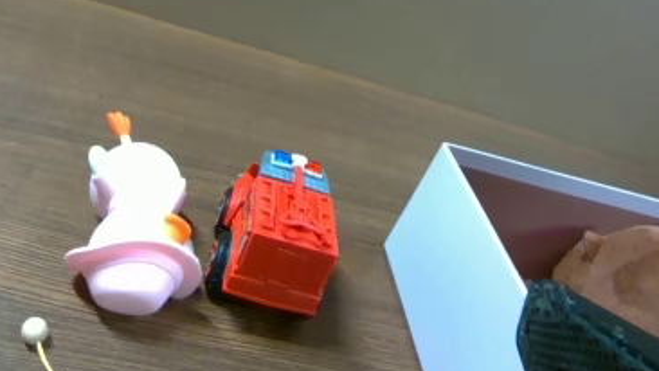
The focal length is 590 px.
fingertip-to-brown plush toy at pixel 640,271 distance (inches): 13.9
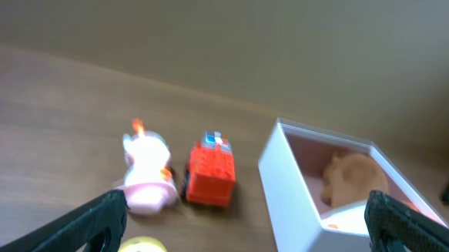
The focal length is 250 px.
fingertip-to-brown plush toy at pixel 355,176 distance (inches): 13.1
